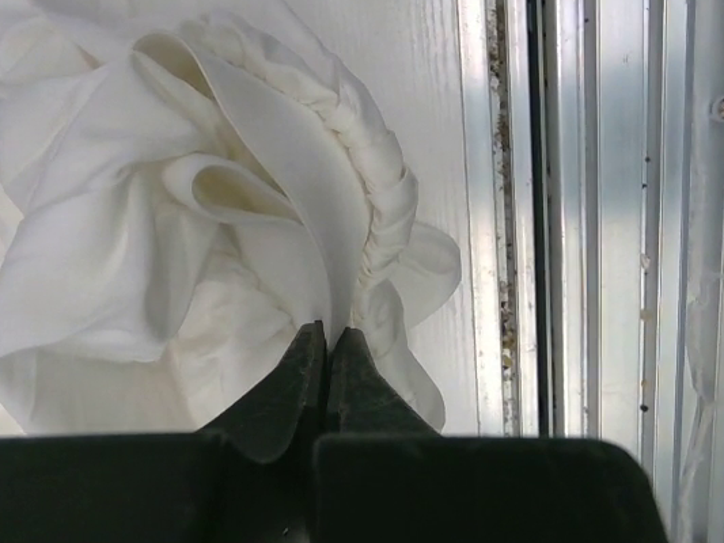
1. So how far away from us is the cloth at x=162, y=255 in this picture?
~6.8 in
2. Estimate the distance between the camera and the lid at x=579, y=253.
no lid in view
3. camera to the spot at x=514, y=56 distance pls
~9.2 in
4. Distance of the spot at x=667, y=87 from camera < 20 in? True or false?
true
